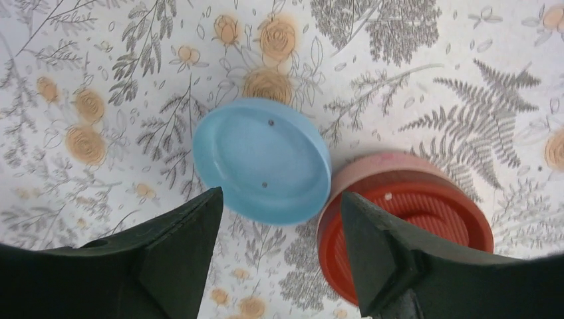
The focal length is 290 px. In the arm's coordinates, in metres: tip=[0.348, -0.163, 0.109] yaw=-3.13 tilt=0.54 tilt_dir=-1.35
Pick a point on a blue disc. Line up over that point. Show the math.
Blue disc: at (262, 159)
Spot straight below the gripper: (293, 150)
Offset right in the image: about -0.026 m
Offset up in the image: about -0.012 m
Image right, in the arm's axes = (cos(yaw), sin(yaw)) = (cos(-3.13), sin(-3.13)) = (-1.000, -0.012)
Image up, in the arm's axes = (-sin(yaw), cos(yaw)) = (0.012, -1.000)
Move = offset right * image right + offset up * image up = -0.026 * (-1.000, -0.012) + (-0.012) * (0.012, -1.000) = (0.026, 0.012) m
New position = tip + move = (0.348, -0.163) + (0.026, 0.012) = (0.374, -0.151) m
Distance to move = sqrt(0.026^2 + 0.012^2) = 0.029 m
Lined up before the move (within 0.02 m)? 0.029 >= 0.02, so no
